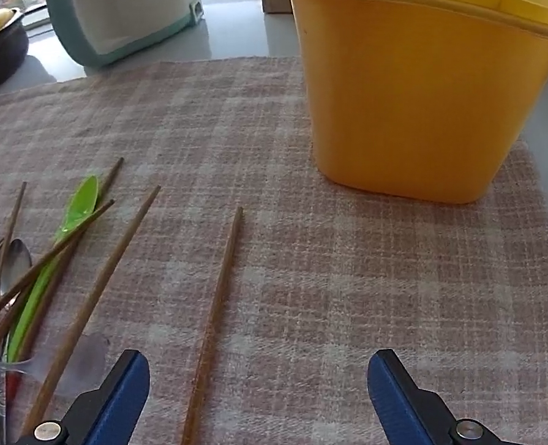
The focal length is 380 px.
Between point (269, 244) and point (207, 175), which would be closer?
point (269, 244)

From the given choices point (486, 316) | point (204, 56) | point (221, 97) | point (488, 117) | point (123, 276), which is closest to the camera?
point (488, 117)

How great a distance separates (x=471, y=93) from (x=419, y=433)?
0.460 ft

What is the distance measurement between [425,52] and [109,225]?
211 mm

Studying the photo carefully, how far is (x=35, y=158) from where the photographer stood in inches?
11.37

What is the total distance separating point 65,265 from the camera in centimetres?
21.7

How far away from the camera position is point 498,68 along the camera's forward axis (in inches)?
5.10

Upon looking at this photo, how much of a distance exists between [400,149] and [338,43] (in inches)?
2.70

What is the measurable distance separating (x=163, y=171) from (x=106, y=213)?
1.96 inches

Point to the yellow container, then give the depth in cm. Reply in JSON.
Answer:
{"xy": [420, 94], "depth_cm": 15.5}

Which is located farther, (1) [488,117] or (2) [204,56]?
(2) [204,56]

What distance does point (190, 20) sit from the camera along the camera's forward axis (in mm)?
391

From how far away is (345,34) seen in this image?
0.141 m

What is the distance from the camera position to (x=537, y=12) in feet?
0.329

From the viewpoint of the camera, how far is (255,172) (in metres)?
0.248

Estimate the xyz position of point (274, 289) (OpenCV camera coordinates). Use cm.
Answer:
(0.0, 3.6, 19.8)

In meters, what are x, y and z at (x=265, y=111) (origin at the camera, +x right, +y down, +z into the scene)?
(-0.006, -0.086, 0.284)

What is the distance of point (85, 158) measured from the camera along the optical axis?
0.910ft
